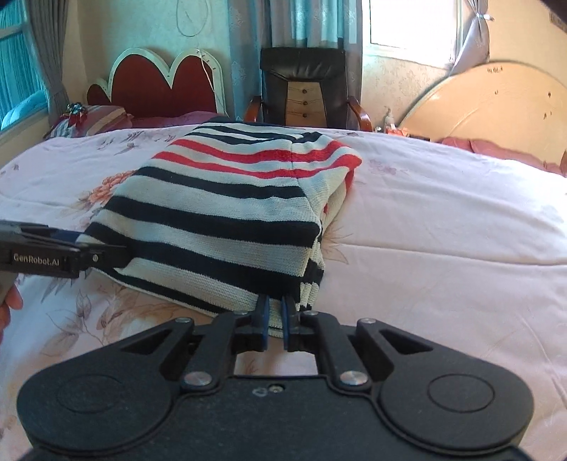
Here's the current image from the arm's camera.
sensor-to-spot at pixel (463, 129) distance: 1214 mm.
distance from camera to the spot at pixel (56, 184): 361 mm.
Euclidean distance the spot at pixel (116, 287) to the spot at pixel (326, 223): 191 mm.
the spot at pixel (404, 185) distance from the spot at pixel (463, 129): 1479 mm.
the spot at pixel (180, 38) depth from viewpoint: 1275 mm.
